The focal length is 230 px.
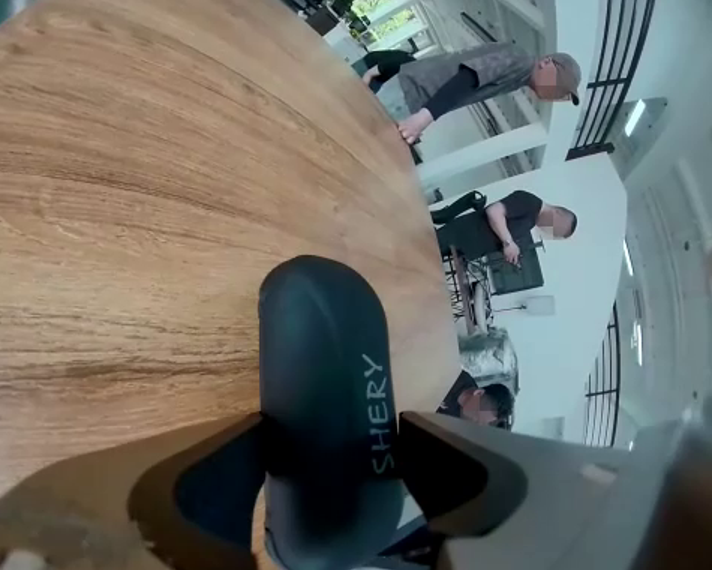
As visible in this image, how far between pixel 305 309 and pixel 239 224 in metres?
0.097

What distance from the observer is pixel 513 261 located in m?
1.355

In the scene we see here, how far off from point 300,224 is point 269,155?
0.074m

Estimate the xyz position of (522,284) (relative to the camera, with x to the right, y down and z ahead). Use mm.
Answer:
(2443, -41, 3018)

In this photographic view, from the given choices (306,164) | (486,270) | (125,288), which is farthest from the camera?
(486,270)

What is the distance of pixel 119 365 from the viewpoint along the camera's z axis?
70 mm

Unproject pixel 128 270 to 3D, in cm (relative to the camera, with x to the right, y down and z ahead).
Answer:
(-11.6, -1.0, 8.3)

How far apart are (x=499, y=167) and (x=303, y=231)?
15.696 feet

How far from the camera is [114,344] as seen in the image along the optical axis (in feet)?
0.230

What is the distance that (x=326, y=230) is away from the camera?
9.41 inches

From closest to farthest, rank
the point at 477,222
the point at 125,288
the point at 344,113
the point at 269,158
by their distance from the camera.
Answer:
the point at 125,288 → the point at 269,158 → the point at 344,113 → the point at 477,222

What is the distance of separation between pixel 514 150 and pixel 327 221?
385.4cm

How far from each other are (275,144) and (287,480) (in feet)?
0.881

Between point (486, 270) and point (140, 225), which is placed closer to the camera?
point (140, 225)

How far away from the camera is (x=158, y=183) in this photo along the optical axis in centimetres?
10.3

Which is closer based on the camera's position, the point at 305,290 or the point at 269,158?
the point at 305,290

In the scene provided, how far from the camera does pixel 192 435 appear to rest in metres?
0.060

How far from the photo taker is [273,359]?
0.317 ft

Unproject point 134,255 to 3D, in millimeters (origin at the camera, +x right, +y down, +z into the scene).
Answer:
(-116, -18, 87)

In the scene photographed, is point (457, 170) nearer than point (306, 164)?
No

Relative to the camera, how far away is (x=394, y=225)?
1.418ft

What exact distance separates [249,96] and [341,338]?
0.257m

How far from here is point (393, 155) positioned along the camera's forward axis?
1.924ft
